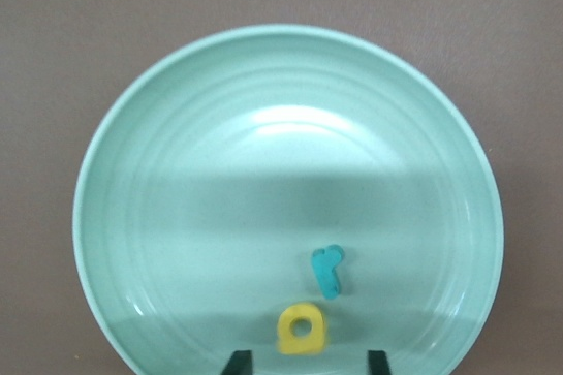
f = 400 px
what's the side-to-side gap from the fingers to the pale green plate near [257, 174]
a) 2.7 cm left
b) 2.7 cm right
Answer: a)
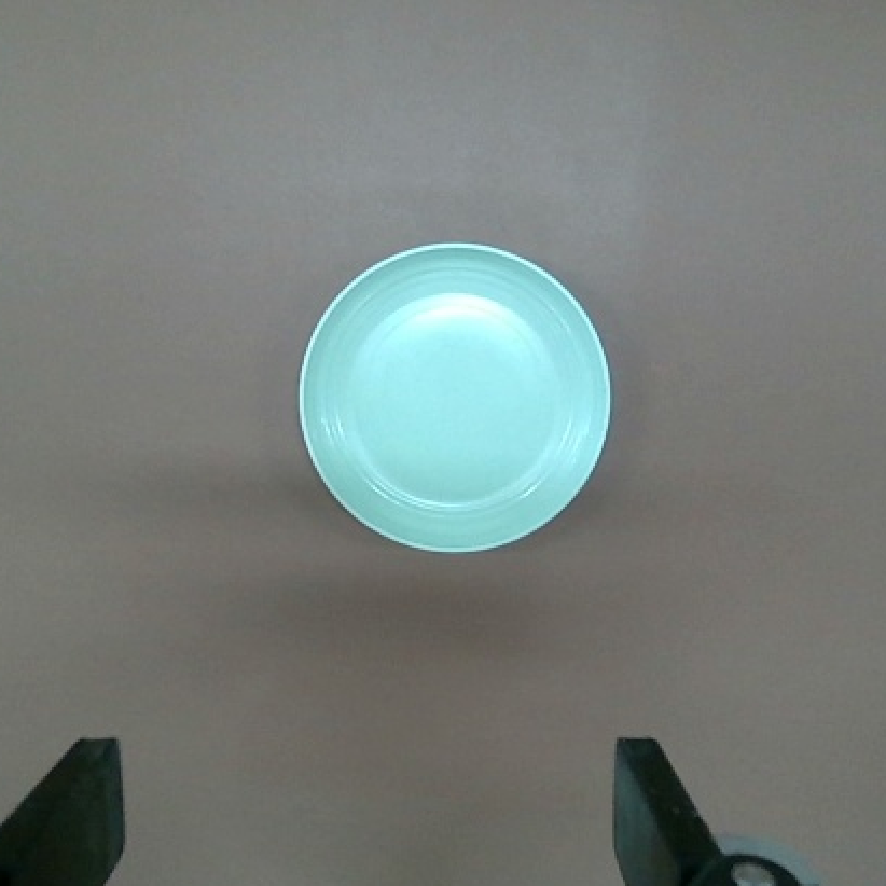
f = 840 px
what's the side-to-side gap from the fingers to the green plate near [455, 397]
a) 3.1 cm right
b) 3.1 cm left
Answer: a)
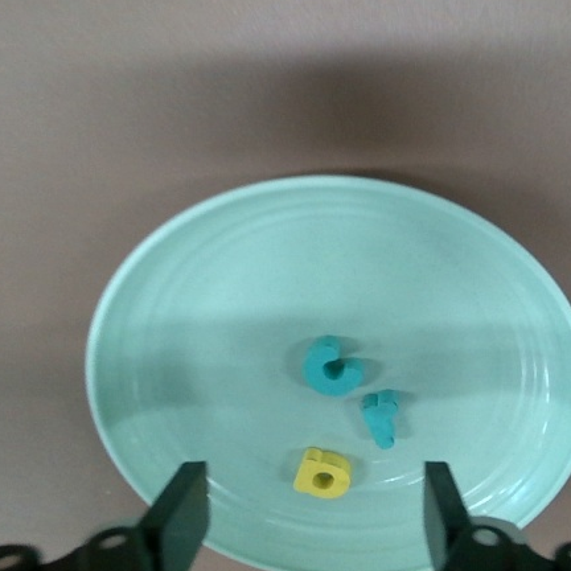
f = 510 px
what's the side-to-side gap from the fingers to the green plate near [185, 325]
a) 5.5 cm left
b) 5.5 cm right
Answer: a)
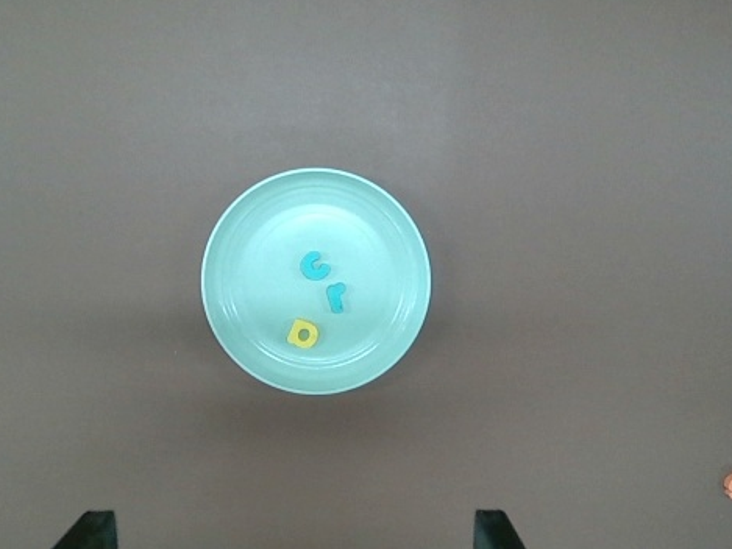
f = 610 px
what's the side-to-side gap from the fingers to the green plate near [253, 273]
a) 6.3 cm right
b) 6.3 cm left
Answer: b)
